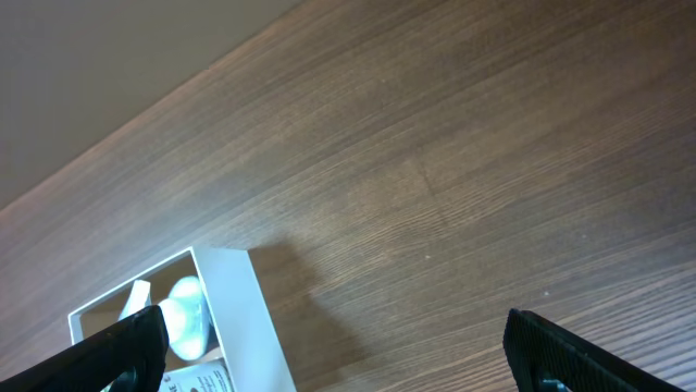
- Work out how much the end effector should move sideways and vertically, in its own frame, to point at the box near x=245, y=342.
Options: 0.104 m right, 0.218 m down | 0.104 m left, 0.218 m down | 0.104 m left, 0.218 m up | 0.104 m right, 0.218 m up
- 0.104 m left, 0.218 m down
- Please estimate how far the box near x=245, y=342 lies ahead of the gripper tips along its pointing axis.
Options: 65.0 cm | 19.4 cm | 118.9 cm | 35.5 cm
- 19.4 cm
